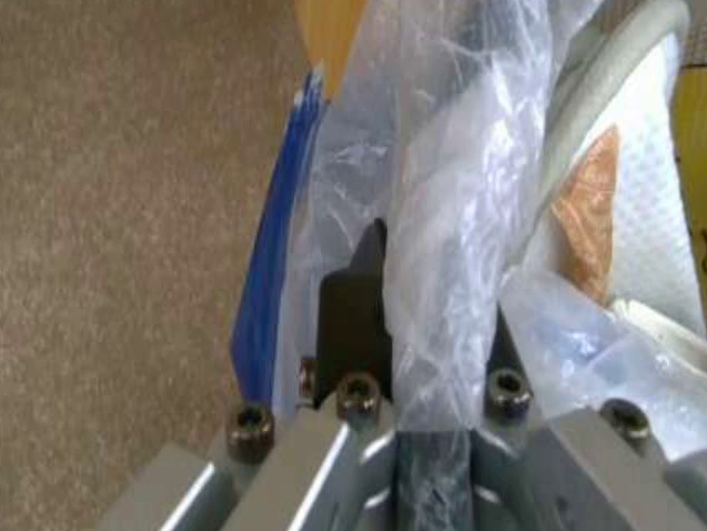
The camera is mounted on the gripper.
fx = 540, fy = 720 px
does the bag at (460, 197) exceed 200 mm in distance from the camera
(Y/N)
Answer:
N
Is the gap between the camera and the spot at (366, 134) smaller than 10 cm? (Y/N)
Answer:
N
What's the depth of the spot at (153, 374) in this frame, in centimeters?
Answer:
40.7 cm
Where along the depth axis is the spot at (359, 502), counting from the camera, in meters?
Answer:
0.095 m
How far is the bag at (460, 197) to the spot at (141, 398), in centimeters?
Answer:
35.7 cm
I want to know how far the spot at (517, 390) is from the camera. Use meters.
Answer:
0.103 m
